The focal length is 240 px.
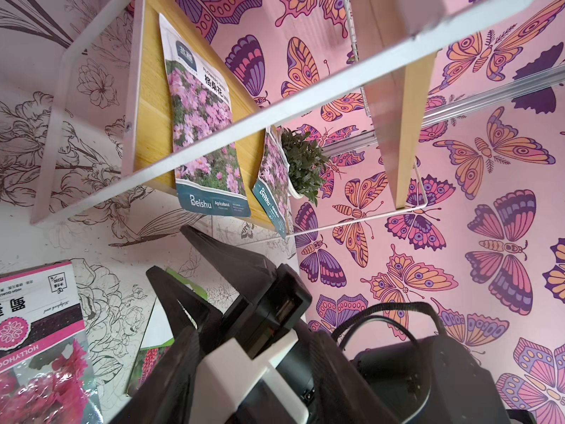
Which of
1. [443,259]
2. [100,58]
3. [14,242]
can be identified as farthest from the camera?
[443,259]

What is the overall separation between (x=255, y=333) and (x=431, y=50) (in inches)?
6.48

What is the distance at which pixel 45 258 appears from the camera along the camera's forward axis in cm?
21.6

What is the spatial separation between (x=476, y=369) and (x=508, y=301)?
0.70m

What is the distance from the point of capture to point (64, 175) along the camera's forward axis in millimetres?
245

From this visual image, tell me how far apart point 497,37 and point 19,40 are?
906mm

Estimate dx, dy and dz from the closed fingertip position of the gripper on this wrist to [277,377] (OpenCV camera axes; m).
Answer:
(0.007, 0.023, 0.017)

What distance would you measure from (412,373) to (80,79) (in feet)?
1.45

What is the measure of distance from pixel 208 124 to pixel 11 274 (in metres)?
0.22

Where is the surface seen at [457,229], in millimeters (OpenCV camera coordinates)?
(506, 48, 758)

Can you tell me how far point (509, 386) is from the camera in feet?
2.15

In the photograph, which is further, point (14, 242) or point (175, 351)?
point (14, 242)

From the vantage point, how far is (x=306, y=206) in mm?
1005

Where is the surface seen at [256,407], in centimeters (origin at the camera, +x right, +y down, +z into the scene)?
(-1.0, 6.7, 8.7)

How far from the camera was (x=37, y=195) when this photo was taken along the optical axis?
0.22 m

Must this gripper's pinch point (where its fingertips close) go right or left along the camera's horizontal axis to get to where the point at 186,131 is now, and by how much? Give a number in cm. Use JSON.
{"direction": "left", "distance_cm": 7.3}

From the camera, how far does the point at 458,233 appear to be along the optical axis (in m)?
0.76

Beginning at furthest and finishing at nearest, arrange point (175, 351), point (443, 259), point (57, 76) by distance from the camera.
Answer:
point (443, 259), point (57, 76), point (175, 351)

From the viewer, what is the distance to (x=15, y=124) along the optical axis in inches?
8.33

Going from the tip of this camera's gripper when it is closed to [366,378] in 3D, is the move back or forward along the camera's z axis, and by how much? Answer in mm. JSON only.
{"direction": "forward", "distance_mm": 70}

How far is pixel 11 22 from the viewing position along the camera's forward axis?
22.3 cm

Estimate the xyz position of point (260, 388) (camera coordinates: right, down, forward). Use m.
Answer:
(-0.010, 0.067, 0.097)

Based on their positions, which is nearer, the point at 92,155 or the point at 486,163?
the point at 92,155

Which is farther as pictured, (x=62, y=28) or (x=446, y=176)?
(x=446, y=176)

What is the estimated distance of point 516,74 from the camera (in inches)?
28.92

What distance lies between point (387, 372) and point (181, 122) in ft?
0.74

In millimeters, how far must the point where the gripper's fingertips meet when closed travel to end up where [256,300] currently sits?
63
